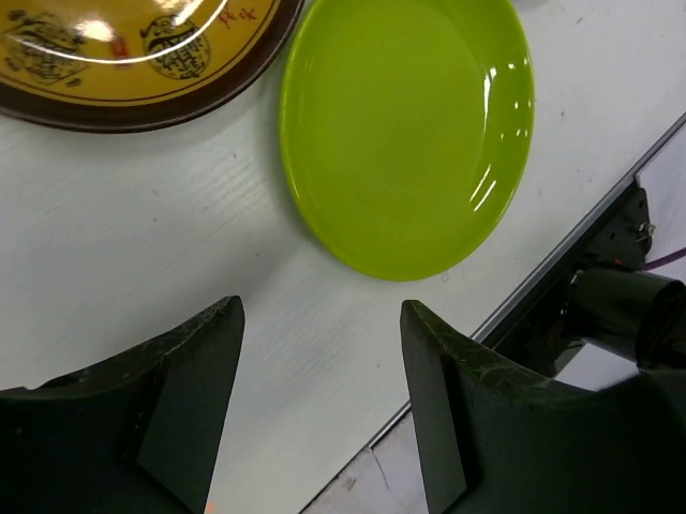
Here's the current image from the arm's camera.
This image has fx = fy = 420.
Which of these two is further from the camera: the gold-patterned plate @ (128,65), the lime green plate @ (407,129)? My answer is the lime green plate.
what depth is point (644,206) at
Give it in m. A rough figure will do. About 0.34 meters.
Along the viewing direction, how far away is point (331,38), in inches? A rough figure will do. Close to 7 inches.
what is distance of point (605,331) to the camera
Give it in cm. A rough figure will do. 29 centimeters from the camera.
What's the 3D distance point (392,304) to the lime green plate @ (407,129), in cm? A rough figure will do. 9 centimeters or so.
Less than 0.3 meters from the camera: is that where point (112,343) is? Yes.
